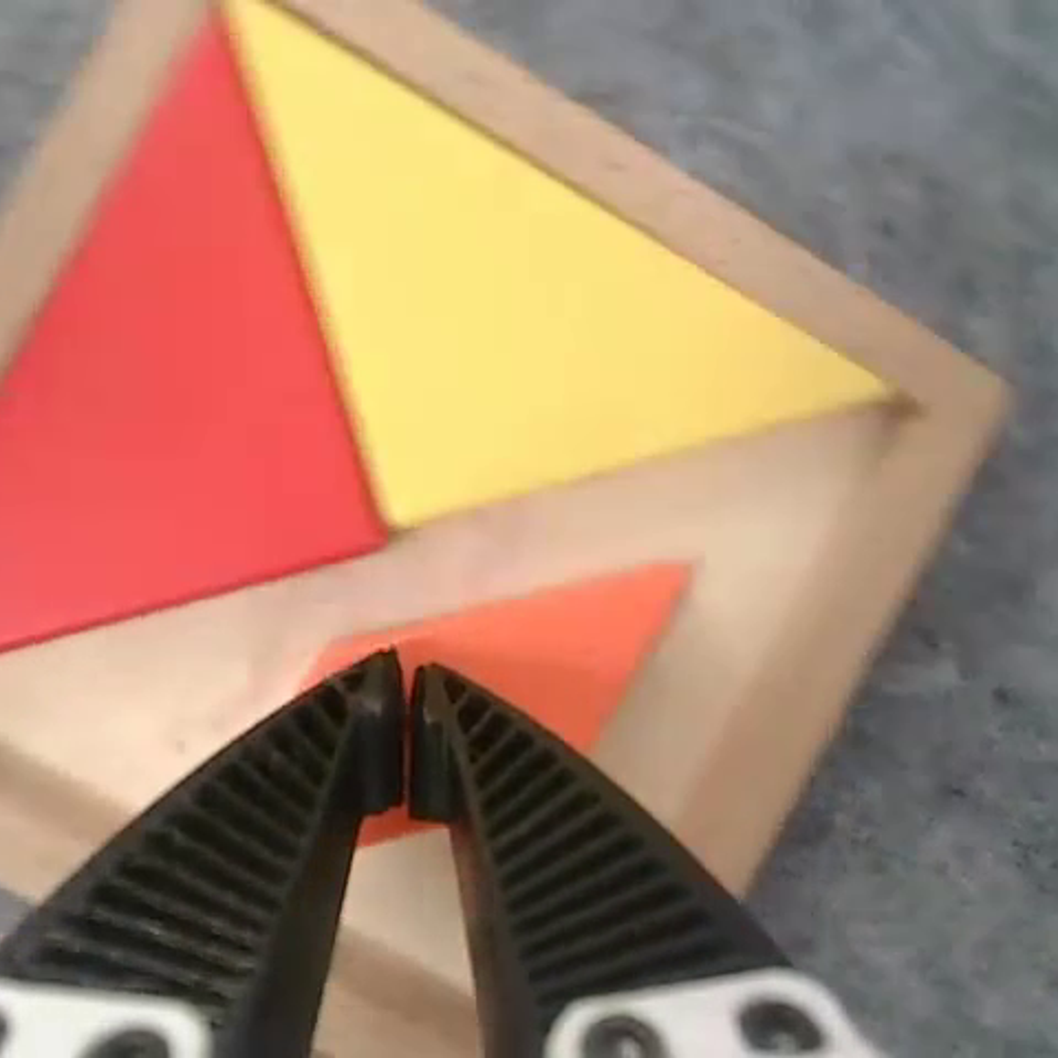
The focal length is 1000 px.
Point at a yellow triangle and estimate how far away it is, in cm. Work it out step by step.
Position in the image: (525, 347)
Opposite edges: (375, 486), (564, 183)
Span in pixels = √((564 − 375)² + (486 − 183)²) = 357 px
True span ≈ 4.7 cm
Depth = focal length × true span ÷ span in pixels = 1000 × 4.7 ÷ 357 = 13.2 cm
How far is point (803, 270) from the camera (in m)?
0.134
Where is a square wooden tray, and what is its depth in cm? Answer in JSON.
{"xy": [9, 761], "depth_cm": 13.2}
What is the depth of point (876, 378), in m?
0.136
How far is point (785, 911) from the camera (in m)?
0.141
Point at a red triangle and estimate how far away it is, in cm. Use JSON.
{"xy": [157, 457], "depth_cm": 13.0}
